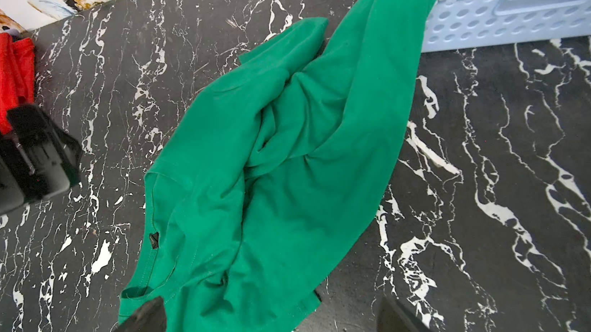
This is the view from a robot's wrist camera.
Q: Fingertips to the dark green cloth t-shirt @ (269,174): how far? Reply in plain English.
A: About 20.5 cm.
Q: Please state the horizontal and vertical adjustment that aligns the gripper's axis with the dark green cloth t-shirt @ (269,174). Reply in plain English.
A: It's 0.6 cm left and 4.2 cm down.
